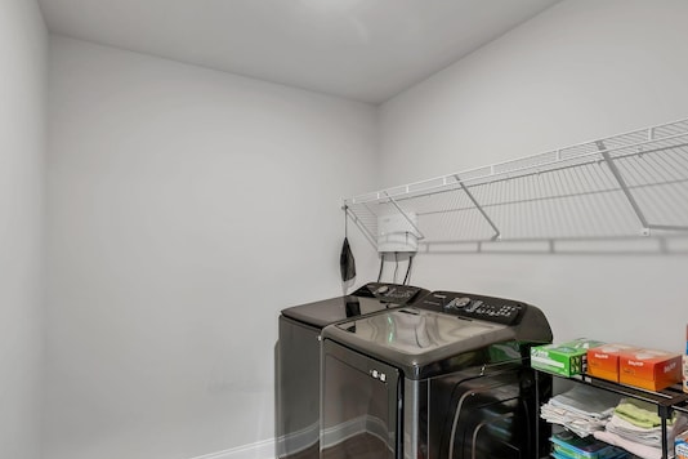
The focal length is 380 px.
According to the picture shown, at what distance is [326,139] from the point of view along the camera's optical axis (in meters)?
2.81

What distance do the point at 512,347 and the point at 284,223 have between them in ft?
5.26

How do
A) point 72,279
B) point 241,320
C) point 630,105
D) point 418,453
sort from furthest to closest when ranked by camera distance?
point 241,320, point 72,279, point 630,105, point 418,453

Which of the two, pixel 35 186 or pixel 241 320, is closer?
pixel 35 186

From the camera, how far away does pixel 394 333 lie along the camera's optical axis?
164 centimetres

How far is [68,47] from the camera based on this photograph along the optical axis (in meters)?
1.98

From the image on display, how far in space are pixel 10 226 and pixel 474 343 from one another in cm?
177

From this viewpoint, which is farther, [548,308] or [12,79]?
[548,308]

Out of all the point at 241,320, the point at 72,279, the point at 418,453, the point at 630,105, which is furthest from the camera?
the point at 241,320

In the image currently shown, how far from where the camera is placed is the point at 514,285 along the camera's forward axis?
1.95m

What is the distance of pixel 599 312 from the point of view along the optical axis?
1.62m

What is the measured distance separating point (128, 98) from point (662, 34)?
2499 millimetres

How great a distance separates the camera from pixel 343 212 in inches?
112

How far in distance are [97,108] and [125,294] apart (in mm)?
1040

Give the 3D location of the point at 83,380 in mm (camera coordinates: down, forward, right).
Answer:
(821, 1942, -1414)

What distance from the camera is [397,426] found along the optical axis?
1.33 m

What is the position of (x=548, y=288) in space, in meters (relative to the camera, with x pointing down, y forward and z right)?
(0.28, 1.80, 0.95)

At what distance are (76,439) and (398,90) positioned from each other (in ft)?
9.62

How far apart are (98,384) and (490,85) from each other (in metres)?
2.70

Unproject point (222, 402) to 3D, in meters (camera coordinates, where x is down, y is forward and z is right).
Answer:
(1.10, 2.31, -0.77)

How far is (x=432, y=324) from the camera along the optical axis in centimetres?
177

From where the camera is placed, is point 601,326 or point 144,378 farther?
point 144,378

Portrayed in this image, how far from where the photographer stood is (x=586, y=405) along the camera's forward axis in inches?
56.5
